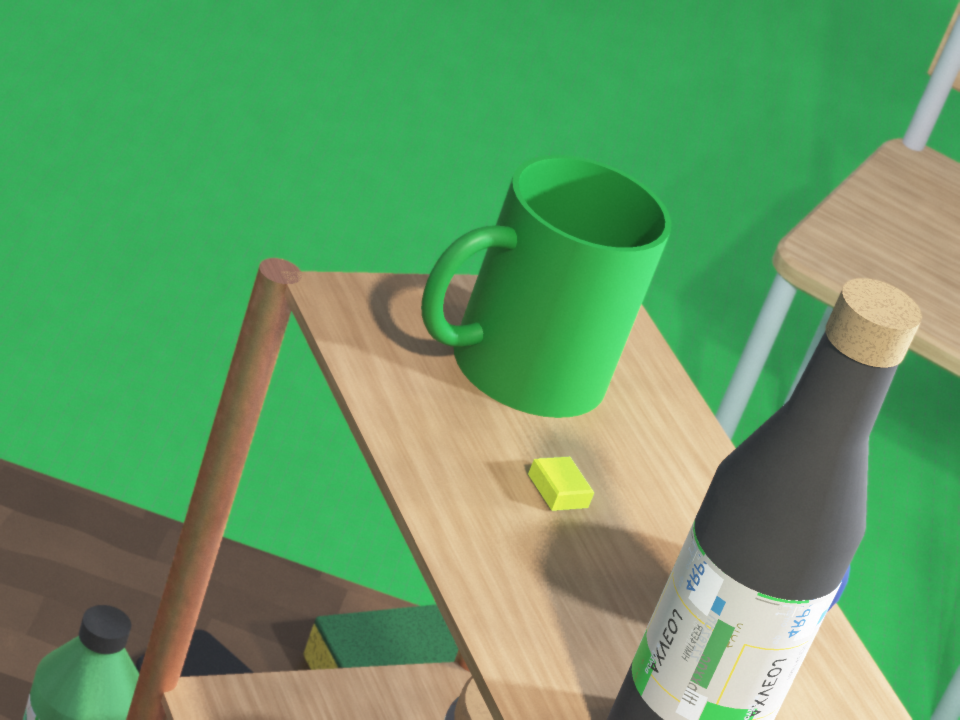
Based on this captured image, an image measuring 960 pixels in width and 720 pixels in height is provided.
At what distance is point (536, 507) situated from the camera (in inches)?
45.48

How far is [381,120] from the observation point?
12.449 ft

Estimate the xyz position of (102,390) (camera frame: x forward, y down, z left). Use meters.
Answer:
(3.092, 0.036, 0.450)

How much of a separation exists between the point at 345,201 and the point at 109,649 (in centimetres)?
205.0

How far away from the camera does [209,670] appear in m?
1.82

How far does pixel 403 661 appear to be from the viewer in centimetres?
183.8

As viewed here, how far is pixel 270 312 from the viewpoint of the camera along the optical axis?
1248 mm

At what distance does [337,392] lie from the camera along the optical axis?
118.5cm

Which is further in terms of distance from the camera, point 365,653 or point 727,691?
point 365,653

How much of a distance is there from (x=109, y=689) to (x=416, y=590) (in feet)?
4.55

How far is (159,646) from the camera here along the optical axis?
4.505ft

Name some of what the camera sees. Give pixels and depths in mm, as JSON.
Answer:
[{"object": "mug", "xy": [552, 285], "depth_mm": 1172}]

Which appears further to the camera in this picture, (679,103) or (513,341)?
(679,103)

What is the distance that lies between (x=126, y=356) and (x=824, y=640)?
210.7 cm

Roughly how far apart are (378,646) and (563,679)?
786 millimetres

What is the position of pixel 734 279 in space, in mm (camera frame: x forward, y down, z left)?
(3723, -116, -366)

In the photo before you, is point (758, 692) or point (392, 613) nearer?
point (758, 692)

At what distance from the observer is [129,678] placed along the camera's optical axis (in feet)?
5.25
